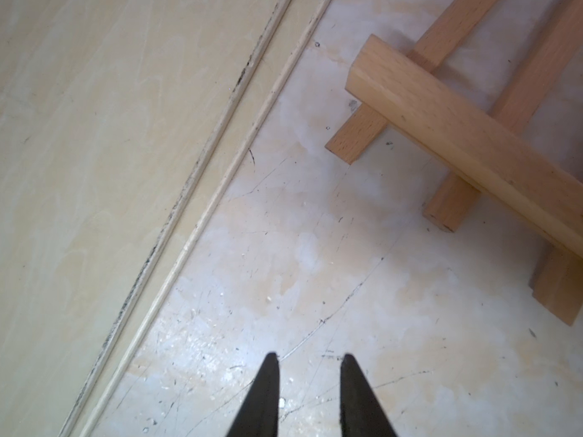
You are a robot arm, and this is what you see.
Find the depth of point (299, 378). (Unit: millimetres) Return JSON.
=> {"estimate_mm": 186}
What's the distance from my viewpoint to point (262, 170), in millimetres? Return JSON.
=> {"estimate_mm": 185}
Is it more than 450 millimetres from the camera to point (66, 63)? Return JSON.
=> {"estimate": false}
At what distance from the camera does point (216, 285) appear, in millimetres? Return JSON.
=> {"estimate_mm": 186}
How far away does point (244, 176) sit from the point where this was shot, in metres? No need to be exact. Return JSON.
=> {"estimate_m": 0.19}
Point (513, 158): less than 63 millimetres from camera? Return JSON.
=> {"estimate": false}
